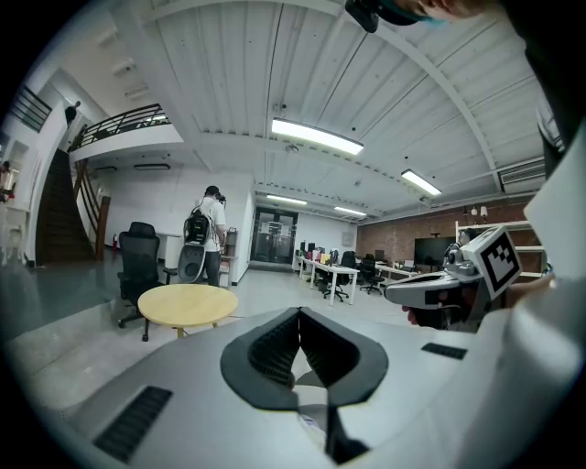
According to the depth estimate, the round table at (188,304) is 0.6 m from the camera.
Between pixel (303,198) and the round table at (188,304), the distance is 4.0 m.
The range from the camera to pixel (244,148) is 2.3 m.
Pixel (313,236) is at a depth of 5.2 m.
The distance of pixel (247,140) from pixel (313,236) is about 3.9 m.
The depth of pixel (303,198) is 4.2 m.
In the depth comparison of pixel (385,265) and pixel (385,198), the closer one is pixel (385,198).
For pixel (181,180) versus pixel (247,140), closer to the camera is pixel (247,140).
